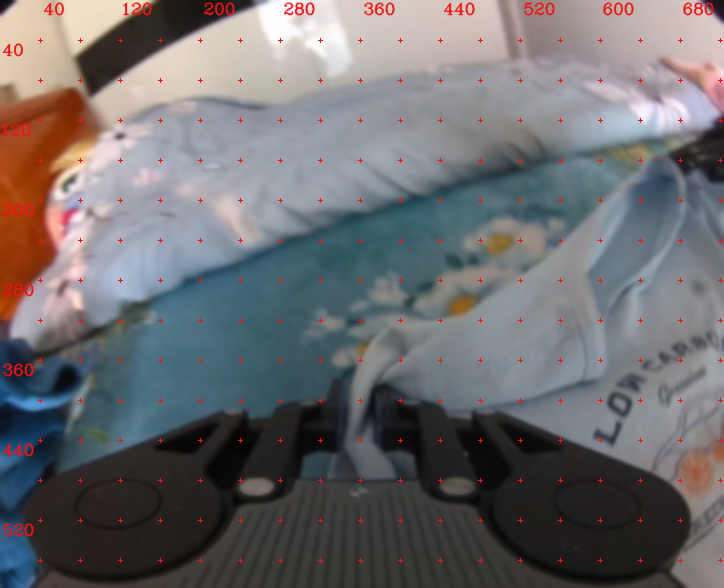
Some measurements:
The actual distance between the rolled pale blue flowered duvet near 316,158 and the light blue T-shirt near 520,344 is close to 32 cm.
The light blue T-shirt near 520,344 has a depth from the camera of 13 cm.
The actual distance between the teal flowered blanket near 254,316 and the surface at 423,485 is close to 24 cm.
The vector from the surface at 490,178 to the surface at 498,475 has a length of 34 cm.
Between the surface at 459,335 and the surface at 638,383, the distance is 11 cm.
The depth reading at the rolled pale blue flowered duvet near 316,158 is 36 cm.
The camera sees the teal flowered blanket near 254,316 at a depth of 28 cm.
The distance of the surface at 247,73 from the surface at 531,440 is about 164 cm.
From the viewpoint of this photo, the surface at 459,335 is 13 cm away.
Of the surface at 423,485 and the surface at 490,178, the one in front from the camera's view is the surface at 423,485.
